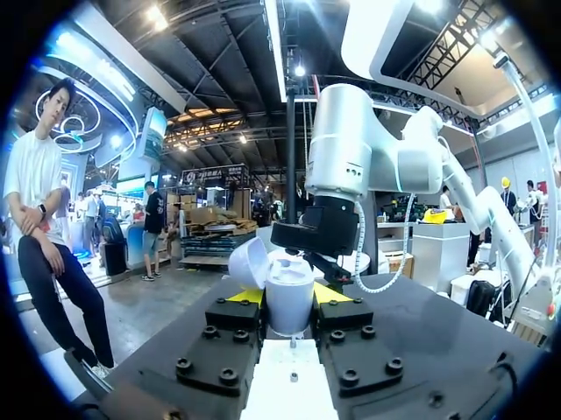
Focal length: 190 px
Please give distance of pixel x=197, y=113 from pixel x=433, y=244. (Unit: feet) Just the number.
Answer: 19.9
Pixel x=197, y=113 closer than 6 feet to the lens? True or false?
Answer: False.
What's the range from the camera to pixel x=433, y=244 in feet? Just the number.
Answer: 5.2
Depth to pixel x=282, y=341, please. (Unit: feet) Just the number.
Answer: 0.9
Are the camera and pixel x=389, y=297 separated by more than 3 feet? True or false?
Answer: False.
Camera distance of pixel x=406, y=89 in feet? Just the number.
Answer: 6.7
